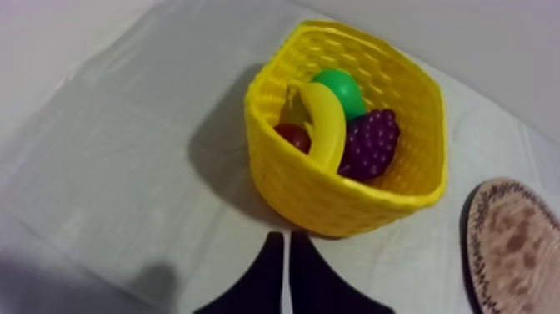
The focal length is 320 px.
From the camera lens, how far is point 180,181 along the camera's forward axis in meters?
0.309

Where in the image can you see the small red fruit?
[292, 136]

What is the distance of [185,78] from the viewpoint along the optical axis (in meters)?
0.394

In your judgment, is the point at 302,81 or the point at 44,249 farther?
the point at 302,81

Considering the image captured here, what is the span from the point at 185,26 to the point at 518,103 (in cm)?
65.6

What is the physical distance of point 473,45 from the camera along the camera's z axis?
0.508 metres

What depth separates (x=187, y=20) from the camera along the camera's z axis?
0.472 meters

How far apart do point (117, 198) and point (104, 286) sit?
8.8 centimetres

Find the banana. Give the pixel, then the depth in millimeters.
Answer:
[327,125], 295 millimeters

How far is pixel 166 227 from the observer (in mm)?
277

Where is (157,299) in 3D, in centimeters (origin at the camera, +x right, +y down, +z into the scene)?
(-10.2, 11.5, 23.6)

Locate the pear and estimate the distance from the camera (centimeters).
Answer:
(341, 87), 35.1 centimeters

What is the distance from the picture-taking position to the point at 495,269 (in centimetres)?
29.5

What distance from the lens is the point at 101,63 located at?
0.386m

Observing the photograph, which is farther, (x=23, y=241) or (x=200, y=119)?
(x=200, y=119)

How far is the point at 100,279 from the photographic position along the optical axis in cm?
23.5

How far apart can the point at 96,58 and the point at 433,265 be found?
1.652 ft

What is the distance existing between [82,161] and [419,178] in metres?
0.339

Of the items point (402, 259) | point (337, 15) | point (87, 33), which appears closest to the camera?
point (402, 259)

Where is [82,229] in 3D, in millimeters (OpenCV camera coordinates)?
(-186, 65, 257)
